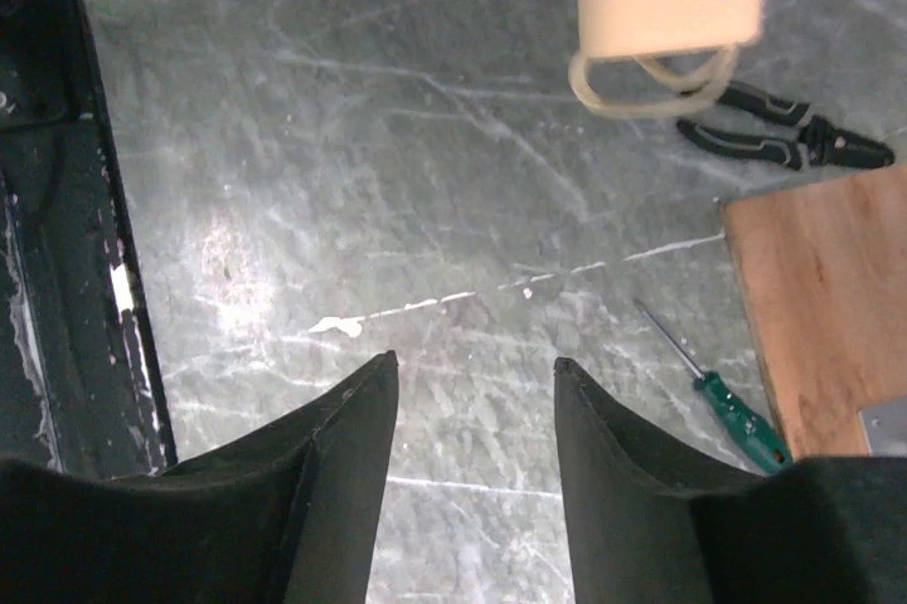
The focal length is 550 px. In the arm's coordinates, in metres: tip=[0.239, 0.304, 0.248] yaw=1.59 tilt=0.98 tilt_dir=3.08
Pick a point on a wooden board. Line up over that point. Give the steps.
Wooden board: pixel (876, 257)
Spot straight below the gripper: (450, 361)
Error right in the picture: about 0.322 m
Error up in the picture: about 0.077 m
Picture right, in the arm's axes = (cos(yaw), sin(yaw)) = (cos(1.59), sin(1.59)) = (-0.019, 1.000)
Picture up, in the arm's axes = (-sin(yaw), cos(yaw)) = (-1.000, -0.019)
Move = error right * picture right + error up * picture up = 0.322 * (-0.019, 1.000) + 0.077 * (-1.000, -0.019) = (-0.083, 0.321) m
Target = tip + move = (0.239, 0.304) + (-0.083, 0.321) = (0.156, 0.625) m
Length of the move = sqrt((-0.083)^2 + 0.321^2) = 0.332 m
Lined up already (within 0.02 m)? 0.332 >= 0.02, so no
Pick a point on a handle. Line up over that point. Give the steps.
Handle: pixel (723, 144)
Spot straight below the gripper: (450, 361)
Error right in the picture: about 0.202 m
Error up in the picture: about 0.161 m
Picture right, in the arm's axes = (cos(yaw), sin(yaw)) = (cos(1.59), sin(1.59)) = (-0.019, 1.000)
Picture up, in the arm's axes = (-sin(yaw), cos(yaw)) = (-1.000, -0.019)
Move = error right * picture right + error up * picture up = 0.202 * (-0.019, 1.000) + 0.161 * (-1.000, -0.019) = (-0.165, 0.199) m
Target = tip + move = (0.239, 0.304) + (-0.165, 0.199) = (0.074, 0.503) m
Length of the move = sqrt((-0.165)^2 + 0.199^2) = 0.259 m
Lined up already (within 0.02 m)? 0.259 >= 0.02, so no
